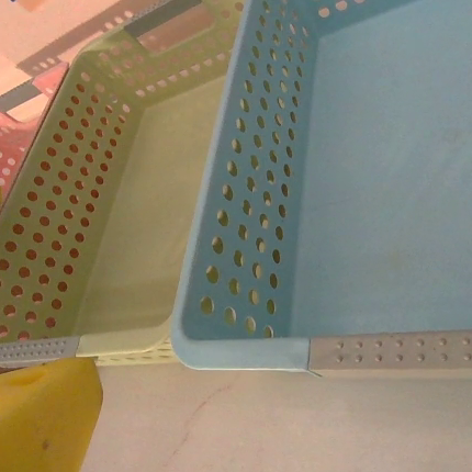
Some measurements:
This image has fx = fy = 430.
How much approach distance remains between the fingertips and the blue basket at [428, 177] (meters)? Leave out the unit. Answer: 0.164
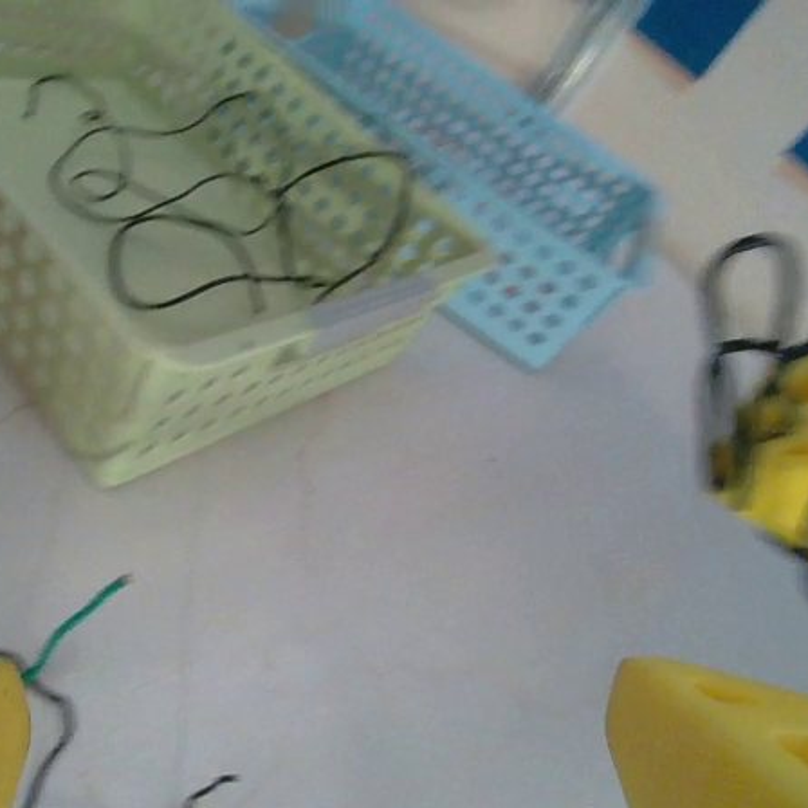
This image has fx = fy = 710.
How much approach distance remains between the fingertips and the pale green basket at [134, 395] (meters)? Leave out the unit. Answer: 0.133
